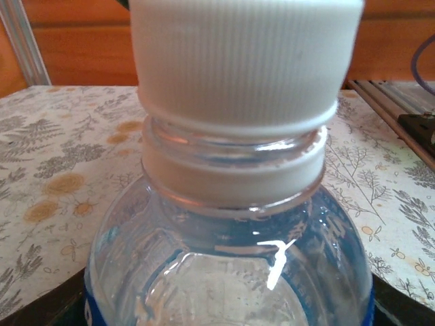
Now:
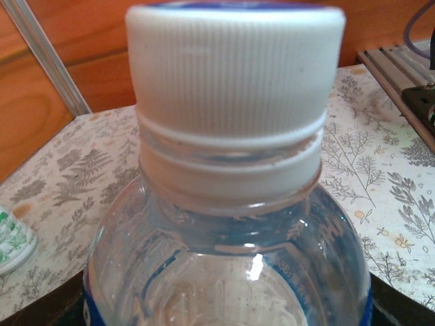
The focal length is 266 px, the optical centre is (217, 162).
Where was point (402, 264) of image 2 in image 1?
[428, 297]
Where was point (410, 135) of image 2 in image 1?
[412, 157]
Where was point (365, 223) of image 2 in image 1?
[375, 240]
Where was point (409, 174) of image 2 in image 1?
[417, 195]
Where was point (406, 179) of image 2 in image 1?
[415, 199]
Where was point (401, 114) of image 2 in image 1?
[399, 137]
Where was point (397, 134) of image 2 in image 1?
[397, 154]
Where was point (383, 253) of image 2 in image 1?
[403, 280]
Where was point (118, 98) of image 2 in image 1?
[87, 76]
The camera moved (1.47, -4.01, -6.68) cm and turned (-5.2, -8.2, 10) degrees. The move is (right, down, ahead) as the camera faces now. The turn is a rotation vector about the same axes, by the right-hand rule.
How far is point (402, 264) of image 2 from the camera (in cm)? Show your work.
Match in image 1: (428, 297)
Lens distortion: small
Corrected for the turn = (428, 297) rotated by (5.2, 8.2, -10) degrees = (510, 239)
Parallax in x = 510 - 402 = 108 px
Pixels from centre = 510 - 217 = 293 px
Depth = (focal length * move right - pixels from centre * move ahead) / parallax = (266 * 1.47 - 293 * (-6.68)) / 108 = (391.02 - (-1957.24)) / 108 = 2348.26 / 108 = 21.7 cm
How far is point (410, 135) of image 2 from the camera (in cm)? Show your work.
Match in image 1: (412, 157)
Lens distortion: small
Corrected for the turn = (412, 157) rotated by (5.2, 8.2, -10) degrees = (474, 88)
Parallax in x = 474 - 410 = 64 px
Pixels from centre = 474 - 217 = 257 px
Depth = (focal length * move right - pixels from centre * move ahead) / parallax = (266 * 1.47 - 257 * (-6.68)) / 64 = (391.02 - (-1716.76)) / 64 = 2107.78 / 64 = 32.9 cm
